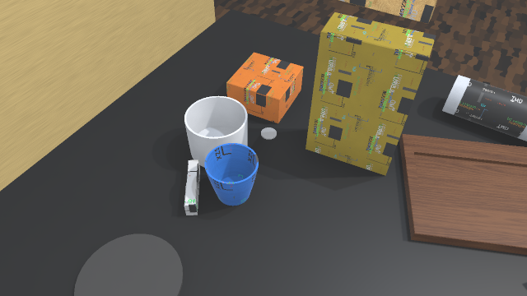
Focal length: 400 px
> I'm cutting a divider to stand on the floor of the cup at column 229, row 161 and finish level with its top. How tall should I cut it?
1.7 inches.
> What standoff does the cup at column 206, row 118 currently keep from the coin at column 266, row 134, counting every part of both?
0.8 inches.
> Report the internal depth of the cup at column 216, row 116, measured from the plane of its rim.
1.8 inches.
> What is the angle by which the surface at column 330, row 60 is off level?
90 degrees.
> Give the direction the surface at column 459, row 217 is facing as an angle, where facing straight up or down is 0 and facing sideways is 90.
0 degrees.
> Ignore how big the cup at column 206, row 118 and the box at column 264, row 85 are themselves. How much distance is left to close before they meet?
1.4 inches.
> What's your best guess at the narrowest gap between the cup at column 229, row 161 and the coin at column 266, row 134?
2.7 inches.
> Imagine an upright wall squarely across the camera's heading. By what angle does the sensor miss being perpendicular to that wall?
43 degrees.
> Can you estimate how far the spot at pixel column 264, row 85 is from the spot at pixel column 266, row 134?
2.4 inches.
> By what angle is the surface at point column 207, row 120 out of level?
89 degrees.
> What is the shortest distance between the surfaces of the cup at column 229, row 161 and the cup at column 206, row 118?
0.3 inches.
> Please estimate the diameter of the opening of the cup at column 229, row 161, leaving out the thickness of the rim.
2.0 inches.
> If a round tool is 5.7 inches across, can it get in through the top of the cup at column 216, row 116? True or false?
False.
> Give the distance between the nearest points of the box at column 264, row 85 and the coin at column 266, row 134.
0.5 inches.
